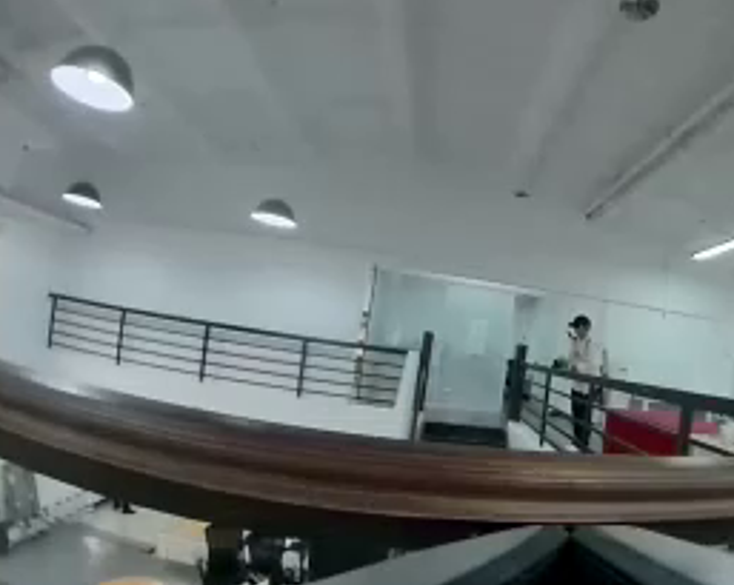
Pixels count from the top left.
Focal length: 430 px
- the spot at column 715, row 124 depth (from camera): 2.82 m
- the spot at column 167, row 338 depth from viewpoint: 7.00 m
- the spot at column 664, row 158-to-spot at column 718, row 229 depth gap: 1.13 m
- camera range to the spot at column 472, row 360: 7.61 m
